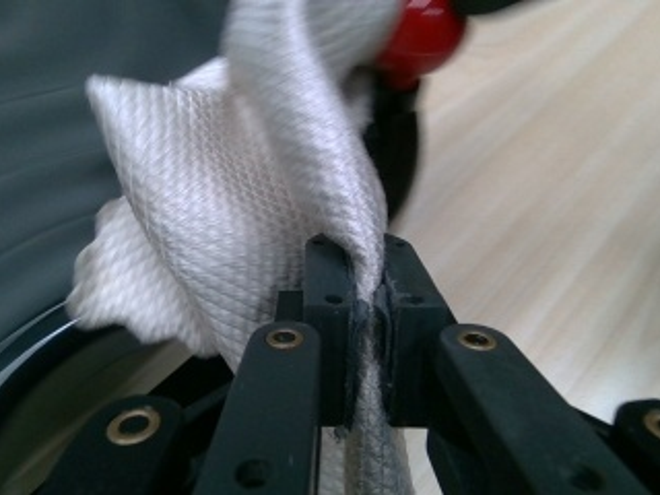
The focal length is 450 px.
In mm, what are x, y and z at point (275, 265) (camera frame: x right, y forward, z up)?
(-15, 123, -5)

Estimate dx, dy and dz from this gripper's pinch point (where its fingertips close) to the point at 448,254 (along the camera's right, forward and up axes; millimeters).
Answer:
(59, 133, 4)

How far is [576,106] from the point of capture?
306 millimetres

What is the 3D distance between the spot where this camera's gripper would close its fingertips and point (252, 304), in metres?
0.03

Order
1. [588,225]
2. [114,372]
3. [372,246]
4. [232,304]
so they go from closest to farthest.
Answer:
[372,246] < [232,304] < [114,372] < [588,225]

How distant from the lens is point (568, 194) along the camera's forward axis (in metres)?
0.27

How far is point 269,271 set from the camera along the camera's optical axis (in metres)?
0.12

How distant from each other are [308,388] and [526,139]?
0.910 feet

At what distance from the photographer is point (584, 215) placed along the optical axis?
26.2cm

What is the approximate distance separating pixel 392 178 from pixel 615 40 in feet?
0.99

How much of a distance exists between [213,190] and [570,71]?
1.001ft

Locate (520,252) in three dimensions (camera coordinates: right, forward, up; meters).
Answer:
(0.105, 0.249, -0.003)

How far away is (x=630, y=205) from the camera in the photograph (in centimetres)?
26.7

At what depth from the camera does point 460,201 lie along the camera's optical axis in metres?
0.27

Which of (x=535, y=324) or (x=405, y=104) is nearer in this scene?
(x=405, y=104)

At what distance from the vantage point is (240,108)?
0.12m

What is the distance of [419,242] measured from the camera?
25.0 cm

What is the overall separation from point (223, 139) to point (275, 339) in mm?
75

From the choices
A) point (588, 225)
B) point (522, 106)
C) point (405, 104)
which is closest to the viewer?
point (405, 104)

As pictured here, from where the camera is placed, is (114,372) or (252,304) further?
(114,372)

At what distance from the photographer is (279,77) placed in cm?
9.9

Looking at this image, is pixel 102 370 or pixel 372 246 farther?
pixel 102 370

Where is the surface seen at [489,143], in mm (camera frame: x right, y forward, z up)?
(102, 288, 66)

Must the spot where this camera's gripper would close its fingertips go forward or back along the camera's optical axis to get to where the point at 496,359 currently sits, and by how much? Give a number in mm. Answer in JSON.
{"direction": "back", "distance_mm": 46}

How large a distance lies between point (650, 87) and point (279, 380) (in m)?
0.37

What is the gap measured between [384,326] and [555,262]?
7.76 inches

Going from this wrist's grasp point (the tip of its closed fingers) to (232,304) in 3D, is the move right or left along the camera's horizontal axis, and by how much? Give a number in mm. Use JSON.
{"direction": "left", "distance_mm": 32}
